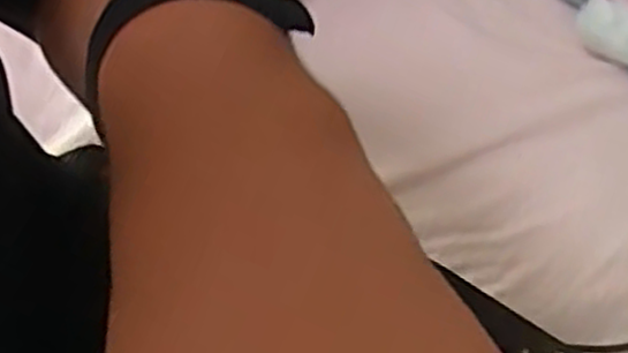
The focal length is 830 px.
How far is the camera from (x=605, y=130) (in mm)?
575

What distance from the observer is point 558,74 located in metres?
0.61

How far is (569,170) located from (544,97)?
0.06 metres

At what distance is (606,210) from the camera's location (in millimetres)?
555

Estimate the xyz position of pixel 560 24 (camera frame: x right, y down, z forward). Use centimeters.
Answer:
(19.7, -12.1, 63.6)

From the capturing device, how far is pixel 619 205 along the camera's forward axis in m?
0.55

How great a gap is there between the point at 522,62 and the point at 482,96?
4.4cm

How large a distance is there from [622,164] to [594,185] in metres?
0.03

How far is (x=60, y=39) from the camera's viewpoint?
1.134ft

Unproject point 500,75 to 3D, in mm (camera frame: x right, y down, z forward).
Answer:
(144, -78, 622)

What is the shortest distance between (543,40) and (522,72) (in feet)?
0.12

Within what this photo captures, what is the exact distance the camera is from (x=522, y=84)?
24.06 inches

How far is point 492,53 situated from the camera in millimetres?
634

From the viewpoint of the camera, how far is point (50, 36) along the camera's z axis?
1.134ft

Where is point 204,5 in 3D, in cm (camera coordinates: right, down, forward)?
(-3.0, -4.9, 23.8)

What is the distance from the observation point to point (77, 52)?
1.132 ft
